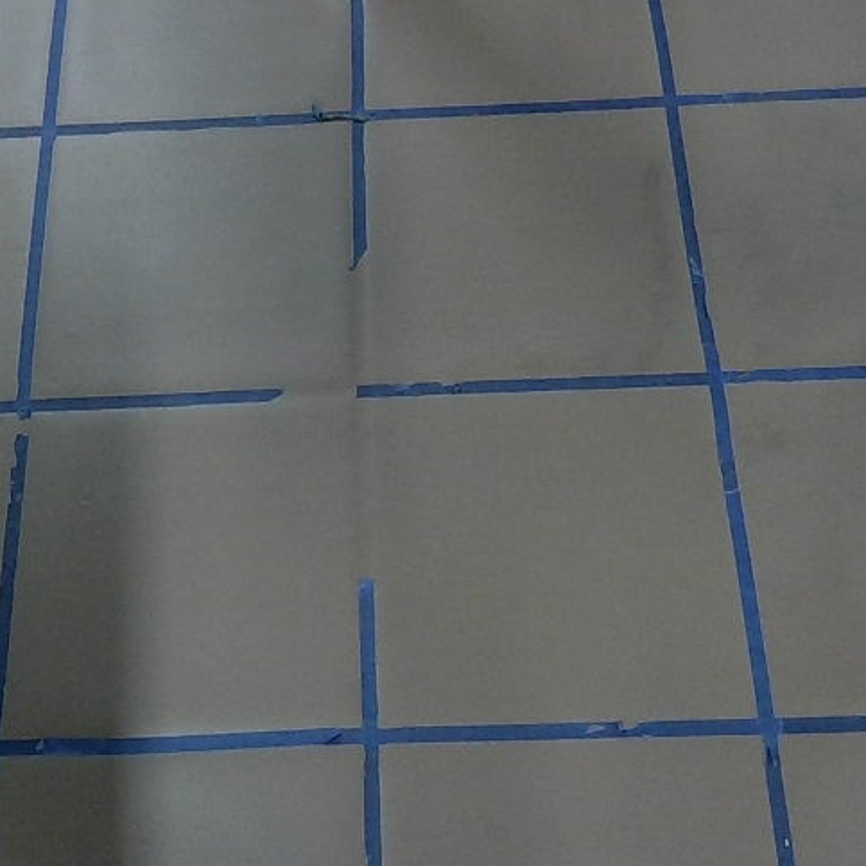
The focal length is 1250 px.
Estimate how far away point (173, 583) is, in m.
0.83
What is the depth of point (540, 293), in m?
0.91
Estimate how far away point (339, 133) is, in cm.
98.0
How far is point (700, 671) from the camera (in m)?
0.79
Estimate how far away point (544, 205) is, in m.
0.94
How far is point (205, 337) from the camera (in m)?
0.91
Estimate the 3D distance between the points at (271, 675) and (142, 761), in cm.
9.6
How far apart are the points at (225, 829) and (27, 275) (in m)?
0.43
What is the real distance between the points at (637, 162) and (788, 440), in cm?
24.1
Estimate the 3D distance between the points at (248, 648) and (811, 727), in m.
0.35
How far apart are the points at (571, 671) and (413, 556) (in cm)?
12.5
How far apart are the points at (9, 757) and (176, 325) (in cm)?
32.0
